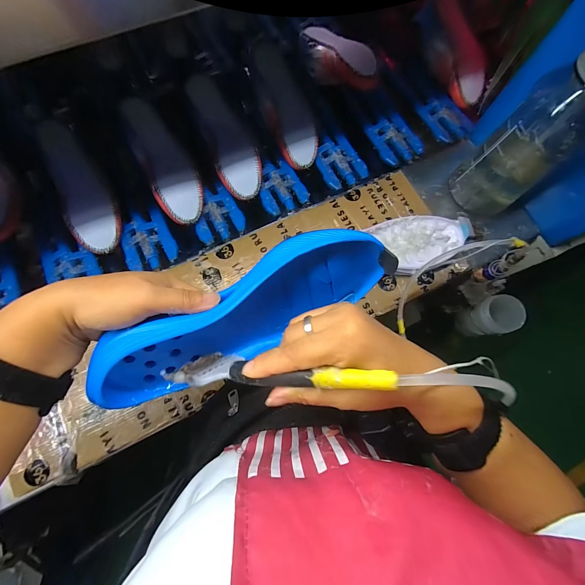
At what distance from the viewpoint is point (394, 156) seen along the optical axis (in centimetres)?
62.3

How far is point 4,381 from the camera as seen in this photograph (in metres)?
0.183

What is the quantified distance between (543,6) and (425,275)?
0.447 metres

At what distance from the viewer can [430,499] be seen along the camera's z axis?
0.174 metres

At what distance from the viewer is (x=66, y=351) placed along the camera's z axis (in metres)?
0.211

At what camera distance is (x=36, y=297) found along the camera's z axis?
19.6 cm

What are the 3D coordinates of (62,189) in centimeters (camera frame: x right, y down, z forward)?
(-40.8, -18.4, 50.9)

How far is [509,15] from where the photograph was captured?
494 mm

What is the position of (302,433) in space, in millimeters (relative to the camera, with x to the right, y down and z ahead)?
(10, 143, 292)

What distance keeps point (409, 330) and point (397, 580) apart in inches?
47.66

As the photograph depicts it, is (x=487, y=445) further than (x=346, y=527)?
Yes

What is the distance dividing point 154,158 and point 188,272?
216 mm

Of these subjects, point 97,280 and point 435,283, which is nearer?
point 97,280

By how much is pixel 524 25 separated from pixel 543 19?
0.035 meters

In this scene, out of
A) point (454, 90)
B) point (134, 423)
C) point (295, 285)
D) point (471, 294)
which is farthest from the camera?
point (454, 90)

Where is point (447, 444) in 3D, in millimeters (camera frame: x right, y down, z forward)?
(114, 112, 211)

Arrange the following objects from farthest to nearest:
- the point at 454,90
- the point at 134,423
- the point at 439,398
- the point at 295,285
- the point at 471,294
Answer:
1. the point at 454,90
2. the point at 471,294
3. the point at 134,423
4. the point at 295,285
5. the point at 439,398

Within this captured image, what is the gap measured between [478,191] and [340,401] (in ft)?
1.691

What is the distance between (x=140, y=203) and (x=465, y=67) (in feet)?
2.574

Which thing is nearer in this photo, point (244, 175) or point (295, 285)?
point (295, 285)

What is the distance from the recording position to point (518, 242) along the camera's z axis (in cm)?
38.7

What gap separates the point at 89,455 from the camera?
42.3 centimetres

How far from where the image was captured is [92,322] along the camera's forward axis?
0.657 feet
